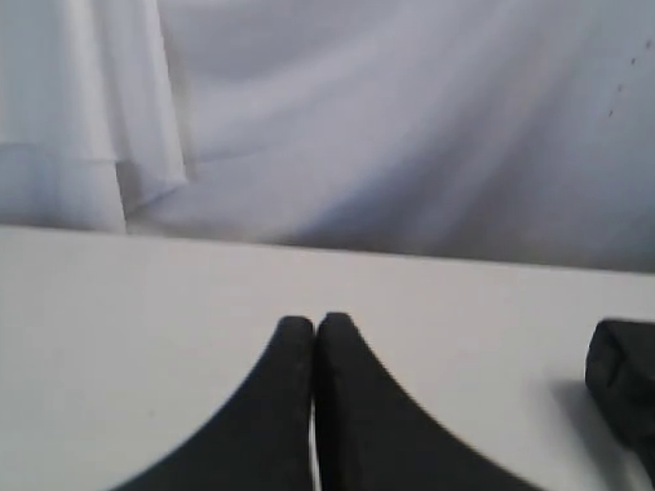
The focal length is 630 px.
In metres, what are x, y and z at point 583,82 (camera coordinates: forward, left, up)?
(0.820, -0.327, 0.210)

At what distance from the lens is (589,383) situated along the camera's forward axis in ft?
1.649

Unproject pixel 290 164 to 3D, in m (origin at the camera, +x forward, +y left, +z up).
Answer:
(0.887, 0.053, 0.114)

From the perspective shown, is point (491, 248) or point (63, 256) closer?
point (63, 256)

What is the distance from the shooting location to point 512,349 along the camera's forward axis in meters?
0.567

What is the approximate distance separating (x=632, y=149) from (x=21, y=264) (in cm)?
76.2

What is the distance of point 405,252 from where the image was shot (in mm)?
924

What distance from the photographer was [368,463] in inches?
2.74

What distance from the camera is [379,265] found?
0.713 m

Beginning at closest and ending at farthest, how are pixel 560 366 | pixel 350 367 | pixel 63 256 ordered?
1. pixel 350 367
2. pixel 560 366
3. pixel 63 256

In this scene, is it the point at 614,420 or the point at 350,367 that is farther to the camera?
the point at 614,420

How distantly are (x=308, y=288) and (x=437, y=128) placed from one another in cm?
31.9

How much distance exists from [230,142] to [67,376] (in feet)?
1.529

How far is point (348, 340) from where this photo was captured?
10.5 centimetres

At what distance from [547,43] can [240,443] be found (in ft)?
2.727

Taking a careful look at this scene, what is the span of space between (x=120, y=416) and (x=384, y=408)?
425 mm

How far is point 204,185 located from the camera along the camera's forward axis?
919 mm

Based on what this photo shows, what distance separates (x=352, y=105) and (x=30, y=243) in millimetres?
437

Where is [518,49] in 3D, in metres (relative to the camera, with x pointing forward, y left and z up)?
(0.806, -0.242, 0.248)

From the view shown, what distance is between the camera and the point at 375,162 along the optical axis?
865mm

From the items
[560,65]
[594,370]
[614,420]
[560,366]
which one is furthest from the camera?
[560,65]

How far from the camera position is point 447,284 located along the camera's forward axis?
675mm

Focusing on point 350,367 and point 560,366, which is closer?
point 350,367
